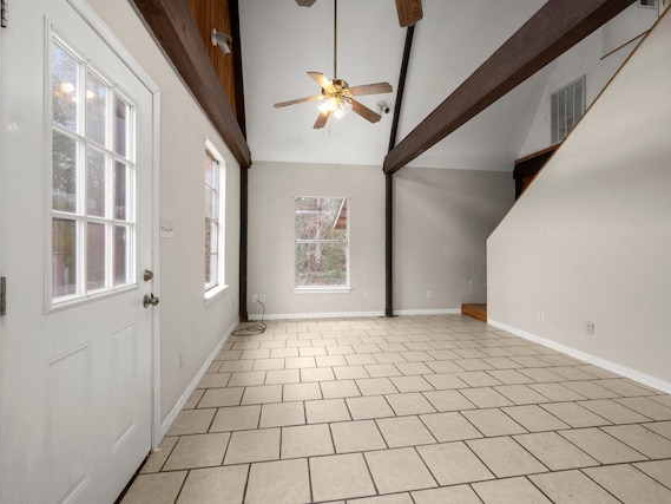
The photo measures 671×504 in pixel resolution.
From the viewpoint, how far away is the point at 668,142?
8.07 feet

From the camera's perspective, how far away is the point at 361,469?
5.12ft

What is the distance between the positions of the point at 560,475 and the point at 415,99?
4456 millimetres

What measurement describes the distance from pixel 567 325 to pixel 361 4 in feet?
14.7

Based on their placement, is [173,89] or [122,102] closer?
[122,102]

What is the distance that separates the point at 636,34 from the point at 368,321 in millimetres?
5184

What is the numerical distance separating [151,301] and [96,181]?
2.25 feet

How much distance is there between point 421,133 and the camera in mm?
3610

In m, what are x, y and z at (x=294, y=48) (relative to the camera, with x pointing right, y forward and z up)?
(-0.54, 3.87, 2.66)

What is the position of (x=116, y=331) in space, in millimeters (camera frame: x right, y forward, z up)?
(-998, 1332, -360)

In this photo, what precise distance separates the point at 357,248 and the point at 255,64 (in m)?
3.07

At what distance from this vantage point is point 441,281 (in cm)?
534

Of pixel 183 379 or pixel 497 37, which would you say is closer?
pixel 183 379

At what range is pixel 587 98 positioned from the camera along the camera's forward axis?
4356mm

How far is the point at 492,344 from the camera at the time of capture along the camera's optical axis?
12.0 ft

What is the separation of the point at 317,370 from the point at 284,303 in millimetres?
2192

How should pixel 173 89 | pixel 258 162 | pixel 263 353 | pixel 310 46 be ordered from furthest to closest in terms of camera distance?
pixel 258 162, pixel 310 46, pixel 263 353, pixel 173 89

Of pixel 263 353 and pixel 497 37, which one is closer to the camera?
pixel 263 353

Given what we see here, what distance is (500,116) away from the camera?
503cm

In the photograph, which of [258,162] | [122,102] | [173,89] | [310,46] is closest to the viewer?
[122,102]

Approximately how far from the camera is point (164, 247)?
5.99 feet

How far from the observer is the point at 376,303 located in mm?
5148

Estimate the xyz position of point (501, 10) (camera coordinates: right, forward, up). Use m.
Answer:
(2.11, 3.78, 3.07)
